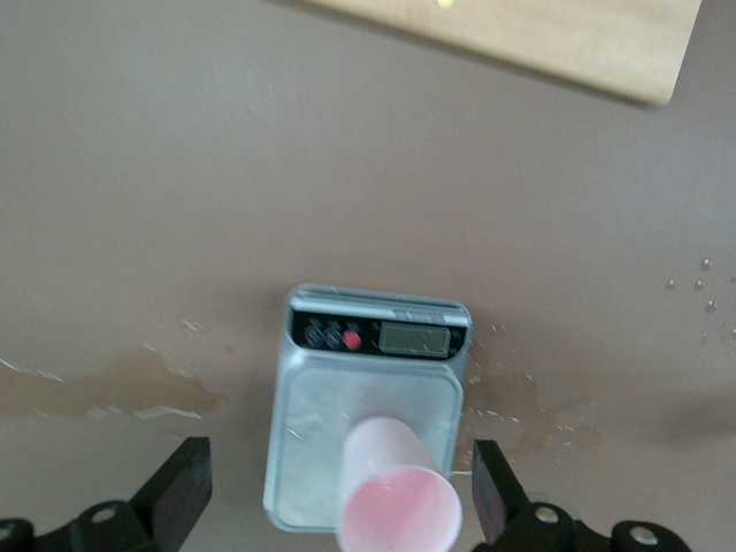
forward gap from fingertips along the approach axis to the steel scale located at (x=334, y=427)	18 centimeters
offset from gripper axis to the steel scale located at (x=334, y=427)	2 centimeters to the left, 7 centimeters down
